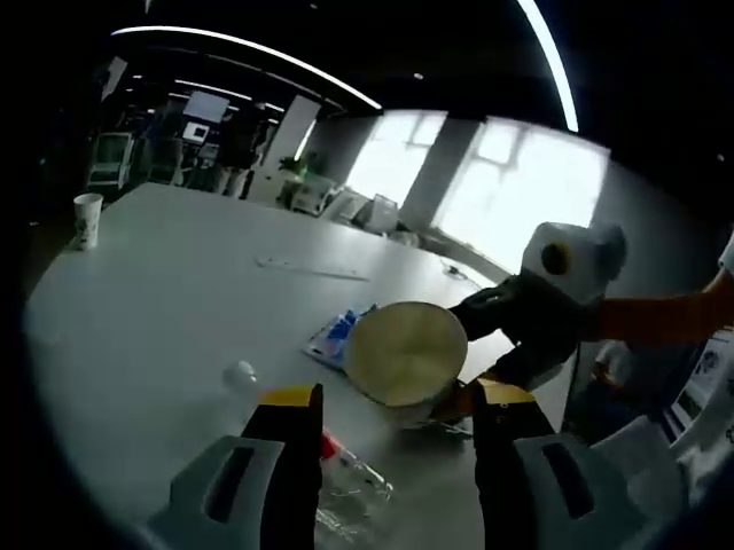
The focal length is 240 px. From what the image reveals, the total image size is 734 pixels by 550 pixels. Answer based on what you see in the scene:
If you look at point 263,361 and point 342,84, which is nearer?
point 263,361

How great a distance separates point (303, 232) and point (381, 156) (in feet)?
11.934

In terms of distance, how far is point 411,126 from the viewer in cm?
342.9

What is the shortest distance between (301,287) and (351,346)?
12.59 inches

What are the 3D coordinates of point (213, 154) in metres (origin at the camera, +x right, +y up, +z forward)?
(-2.169, 1.584, 2.067)

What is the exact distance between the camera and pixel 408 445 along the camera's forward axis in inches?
8.44

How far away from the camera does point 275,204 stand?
9.277 ft

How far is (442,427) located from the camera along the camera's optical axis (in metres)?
0.251

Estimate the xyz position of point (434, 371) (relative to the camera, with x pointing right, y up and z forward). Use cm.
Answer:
(2.4, -5.0, 13.1)

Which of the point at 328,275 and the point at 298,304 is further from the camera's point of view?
the point at 328,275

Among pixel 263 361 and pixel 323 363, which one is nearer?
pixel 263 361

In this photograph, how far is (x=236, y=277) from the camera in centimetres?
34.7

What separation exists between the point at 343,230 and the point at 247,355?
919 mm

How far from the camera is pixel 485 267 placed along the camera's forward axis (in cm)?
242.9

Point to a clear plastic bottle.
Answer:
(345, 476)

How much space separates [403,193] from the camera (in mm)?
3386

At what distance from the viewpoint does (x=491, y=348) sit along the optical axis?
0.565m

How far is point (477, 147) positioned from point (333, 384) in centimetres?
324.8
